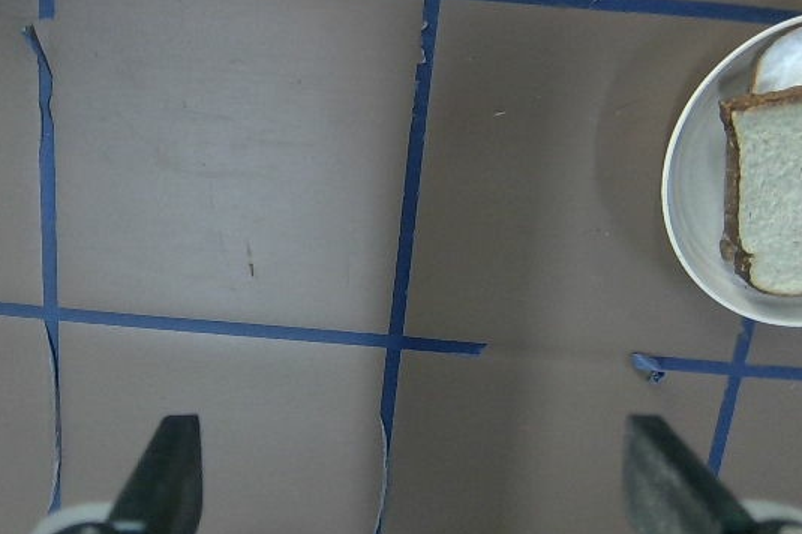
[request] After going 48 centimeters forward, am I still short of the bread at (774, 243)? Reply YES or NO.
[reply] NO.
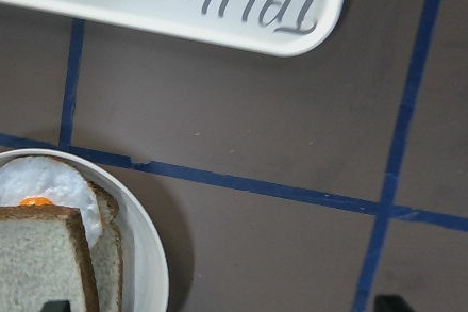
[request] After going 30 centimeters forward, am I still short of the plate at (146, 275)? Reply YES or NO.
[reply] NO.
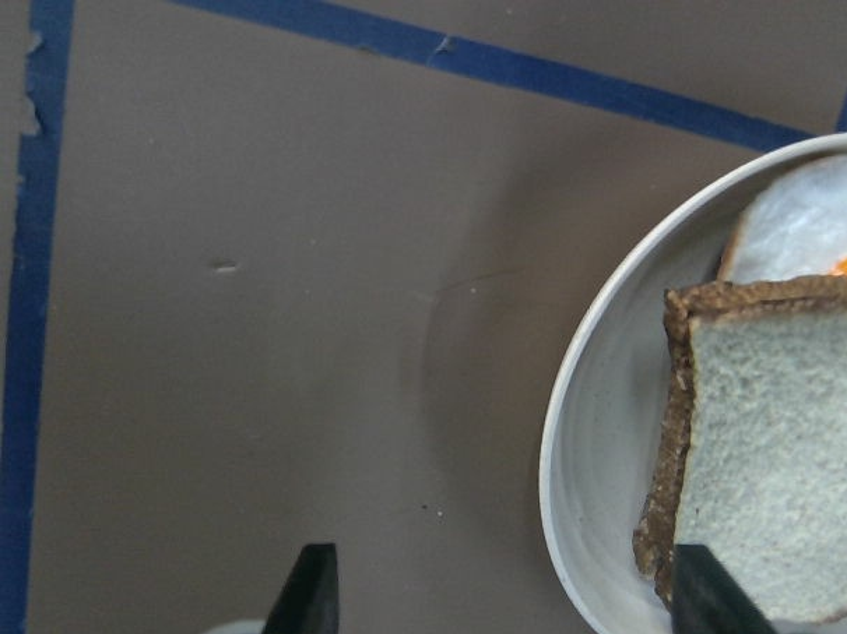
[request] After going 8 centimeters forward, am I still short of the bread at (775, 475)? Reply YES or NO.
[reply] NO.
